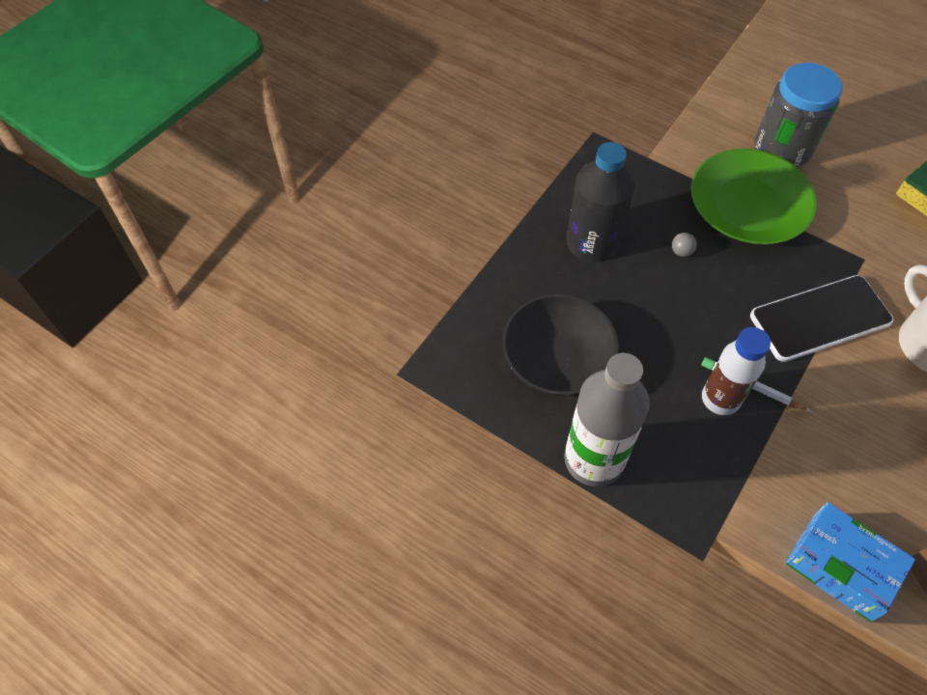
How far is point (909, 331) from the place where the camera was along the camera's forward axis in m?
0.92

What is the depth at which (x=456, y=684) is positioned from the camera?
1459 mm

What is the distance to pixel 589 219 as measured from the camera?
931 mm

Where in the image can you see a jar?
[799, 112]

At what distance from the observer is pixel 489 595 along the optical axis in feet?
5.04

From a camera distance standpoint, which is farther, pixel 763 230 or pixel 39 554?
pixel 39 554

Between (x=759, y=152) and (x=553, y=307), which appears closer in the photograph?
(x=553, y=307)

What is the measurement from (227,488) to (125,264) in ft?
1.81

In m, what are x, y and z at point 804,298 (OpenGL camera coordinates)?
(0.387, 0.055, -0.957)

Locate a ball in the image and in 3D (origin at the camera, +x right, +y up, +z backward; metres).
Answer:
(684,244), at (0.255, 0.119, -0.976)

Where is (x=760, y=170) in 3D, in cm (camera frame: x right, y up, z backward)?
(37.0, 22.1, -105.1)

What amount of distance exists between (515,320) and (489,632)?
79.3cm

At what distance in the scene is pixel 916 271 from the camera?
0.92 metres

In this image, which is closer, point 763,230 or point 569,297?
point 569,297

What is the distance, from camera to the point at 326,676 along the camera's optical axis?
1467mm

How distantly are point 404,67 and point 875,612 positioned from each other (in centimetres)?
184.1

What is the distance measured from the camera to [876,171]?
1.06 m

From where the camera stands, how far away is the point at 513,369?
0.88 metres

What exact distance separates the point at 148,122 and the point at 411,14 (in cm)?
106.6
